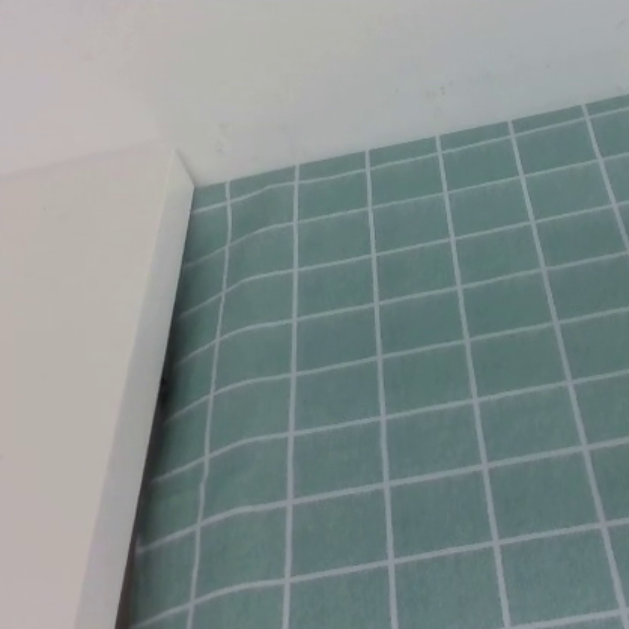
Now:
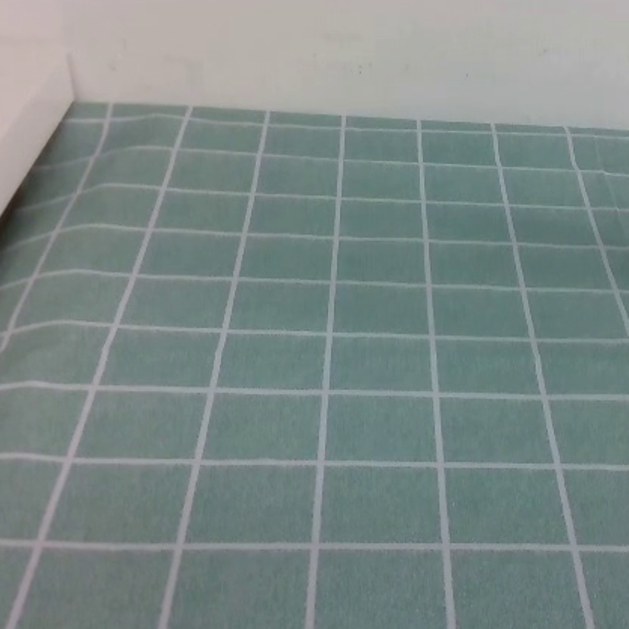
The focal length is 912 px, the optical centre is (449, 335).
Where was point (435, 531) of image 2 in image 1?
[611, 597]
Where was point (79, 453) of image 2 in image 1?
[293, 572]
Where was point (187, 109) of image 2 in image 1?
[294, 170]
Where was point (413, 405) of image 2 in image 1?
[566, 464]
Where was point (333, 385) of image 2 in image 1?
[490, 457]
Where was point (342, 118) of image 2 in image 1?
[436, 139]
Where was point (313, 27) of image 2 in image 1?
[390, 66]
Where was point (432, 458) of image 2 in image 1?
[594, 518]
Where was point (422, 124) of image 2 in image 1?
[513, 125]
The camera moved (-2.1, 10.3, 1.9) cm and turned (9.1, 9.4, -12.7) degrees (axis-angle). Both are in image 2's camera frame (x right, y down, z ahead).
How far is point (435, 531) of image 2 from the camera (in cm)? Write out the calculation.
Same point in image 1: (611, 597)
Lens distortion: small
With the camera's turn undone = (611, 597) rotated by (-9.1, -9.4, 12.7) degrees = (385, 773)
Parallax in y = 773 − 531 = 242 px
Pixels from centre = 773 − 335 = 438 px
Depth = (focal length × move down − pixels from centre × move ahead) ÷ parallax = (912 × 10.3 − 438 × 1.9) ÷ 242 = (9393.6 − 832.2) ÷ 242 = 8561.4 ÷ 242 = 35.4 cm
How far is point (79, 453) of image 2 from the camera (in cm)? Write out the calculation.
Same point in image 1: (293, 572)
Lens distortion: small
With the camera's turn undone = (293, 572) rotated by (-9.1, -9.4, 12.7) degrees = (49, 687)
Parallax in y = 687 − 453 = 234 px
Pixels from centre = 687 − 335 = 352 px
Depth = (focal length × move down − pixels from centre × move ahead) ÷ parallax = (912 × 10.3 − 352 × 1.9) ÷ 234 = (9393.6 − 668.8) ÷ 234 = 8724.8 ÷ 234 = 37.3 cm
